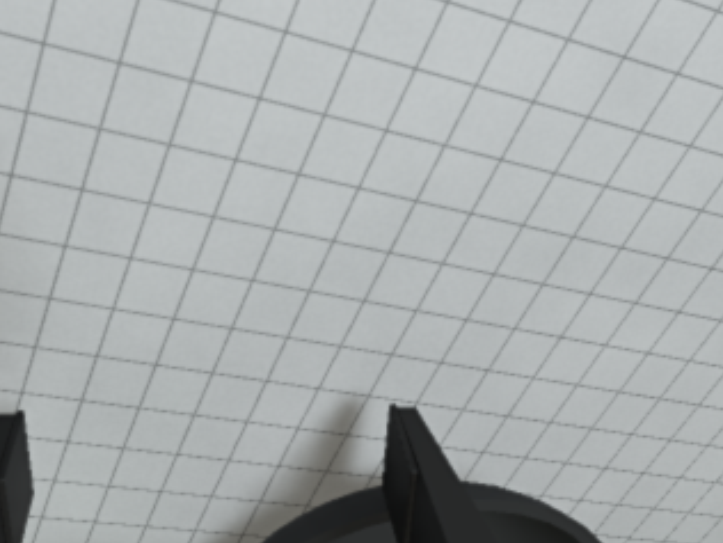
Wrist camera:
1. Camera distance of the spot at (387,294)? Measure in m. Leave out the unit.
0.154
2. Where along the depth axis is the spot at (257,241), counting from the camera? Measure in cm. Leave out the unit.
14.0
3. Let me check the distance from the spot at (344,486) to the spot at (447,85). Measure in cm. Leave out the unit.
8.9
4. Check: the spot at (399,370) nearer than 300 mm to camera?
yep
